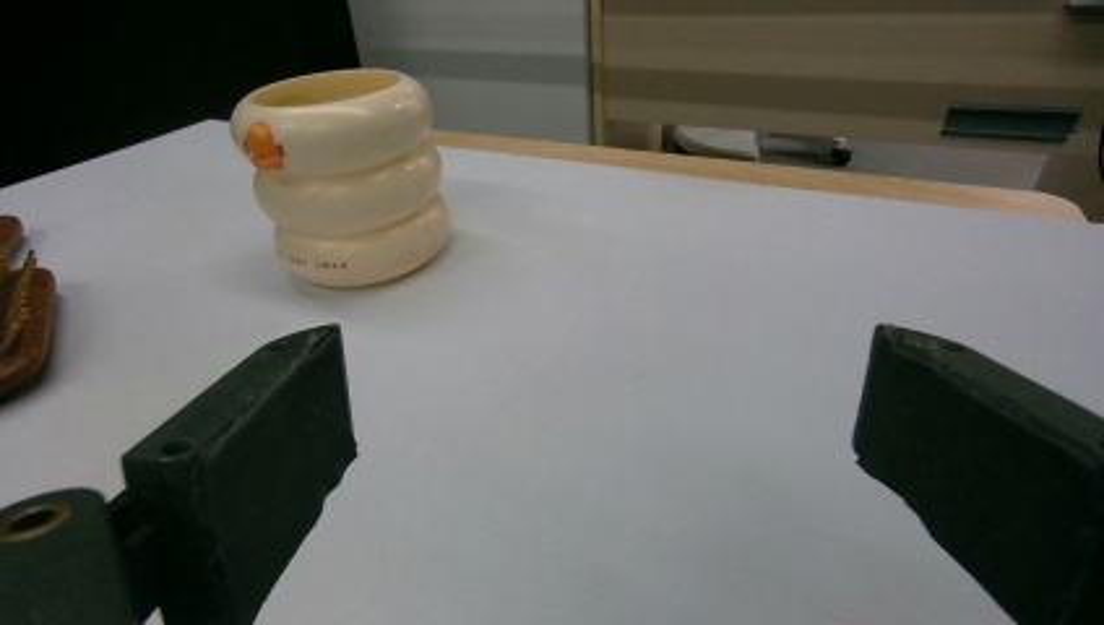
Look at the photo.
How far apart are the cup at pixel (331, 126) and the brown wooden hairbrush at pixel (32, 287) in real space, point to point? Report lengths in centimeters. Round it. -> Approximately 18 cm.
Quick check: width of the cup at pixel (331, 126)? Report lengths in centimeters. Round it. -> Maybe 10 cm.
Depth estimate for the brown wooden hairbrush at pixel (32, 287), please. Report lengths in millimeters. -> The brown wooden hairbrush at pixel (32, 287) sits about 290 mm away.
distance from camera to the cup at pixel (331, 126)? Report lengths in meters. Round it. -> 0.26 m, roughly.
